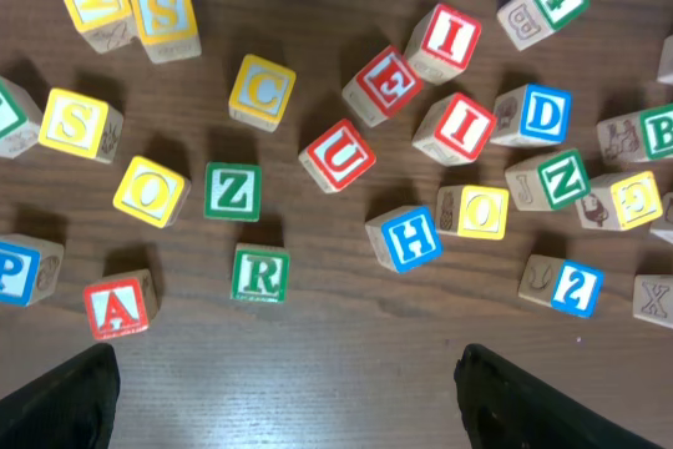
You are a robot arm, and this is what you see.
### If you cropped inward from the left edge of this photo, which would be cut off first, the yellow cube @ <266, 80> or the blue-lettered cube @ <16, 267>?
The blue-lettered cube

### Seen by the camera, which item is not farther left, the yellow cube @ <266, 80> or the blue-lettered cube @ <16, 267>?
The yellow cube

